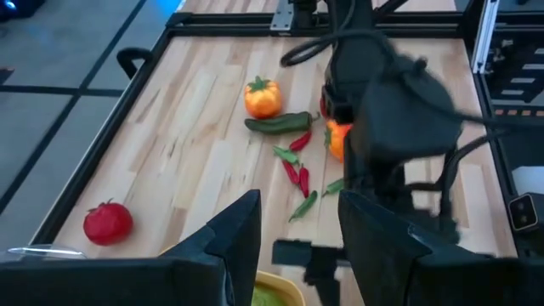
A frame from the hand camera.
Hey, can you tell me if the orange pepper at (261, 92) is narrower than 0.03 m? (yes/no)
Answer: no
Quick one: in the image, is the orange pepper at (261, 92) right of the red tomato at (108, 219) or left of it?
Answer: right
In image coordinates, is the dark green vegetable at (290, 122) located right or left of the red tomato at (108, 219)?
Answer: right
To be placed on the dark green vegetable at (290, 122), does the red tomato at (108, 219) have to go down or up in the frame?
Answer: up
